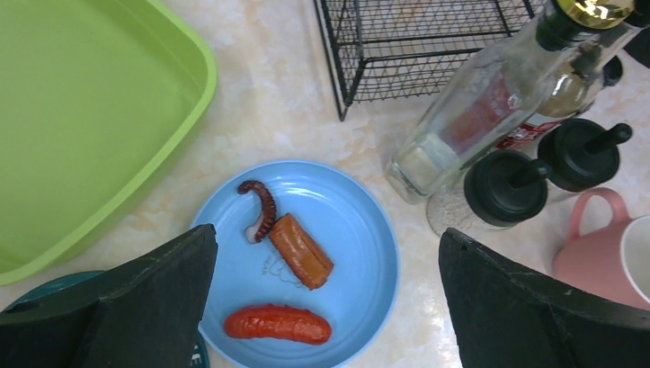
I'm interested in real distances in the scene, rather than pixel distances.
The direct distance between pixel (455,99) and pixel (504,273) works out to 0.188m.
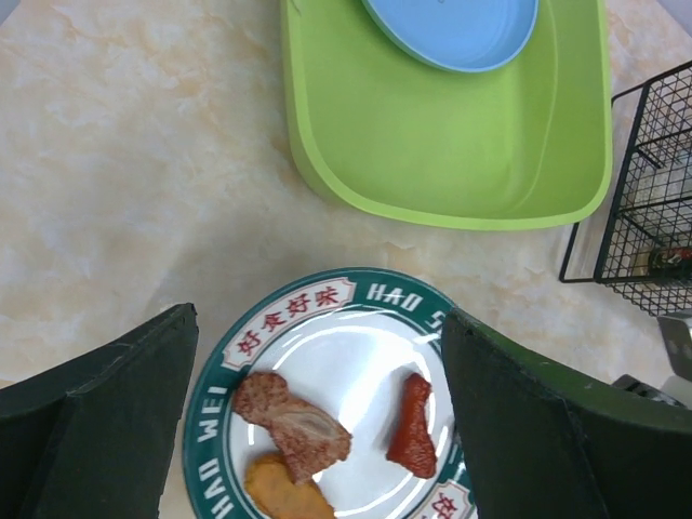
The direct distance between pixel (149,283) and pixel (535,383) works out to 0.269m.
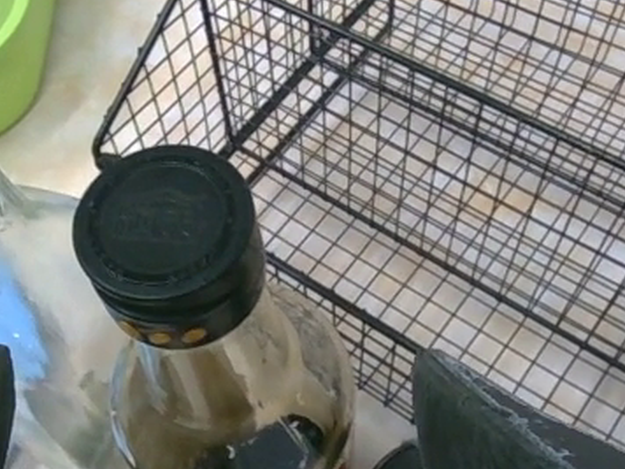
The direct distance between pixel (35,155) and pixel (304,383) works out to 0.329m.
